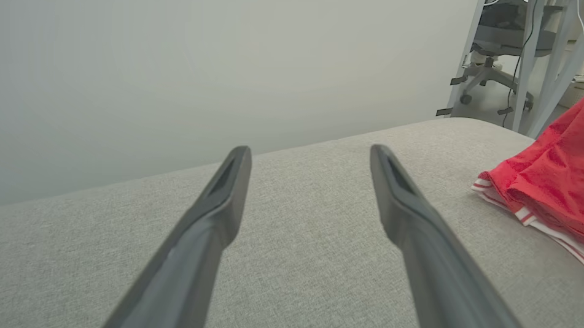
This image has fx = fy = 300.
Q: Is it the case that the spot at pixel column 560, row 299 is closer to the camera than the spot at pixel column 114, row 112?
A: Yes
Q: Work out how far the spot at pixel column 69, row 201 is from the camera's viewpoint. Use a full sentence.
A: The camera sees the spot at pixel column 69, row 201 at a depth of 0.312 m.
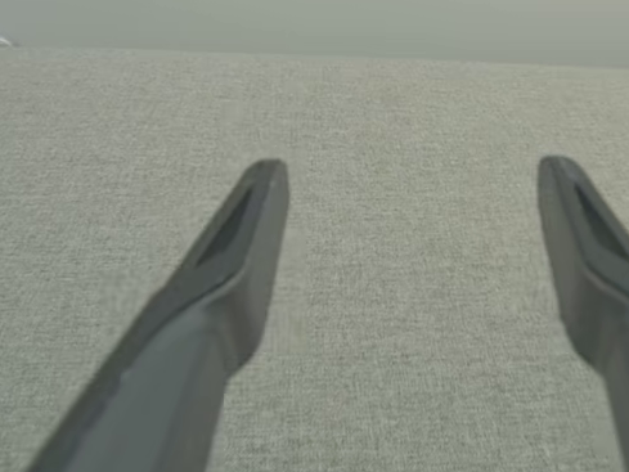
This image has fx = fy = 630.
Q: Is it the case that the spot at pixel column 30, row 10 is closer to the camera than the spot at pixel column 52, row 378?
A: No
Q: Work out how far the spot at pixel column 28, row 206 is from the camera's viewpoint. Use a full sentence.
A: The camera sees the spot at pixel column 28, row 206 at a depth of 0.282 m.
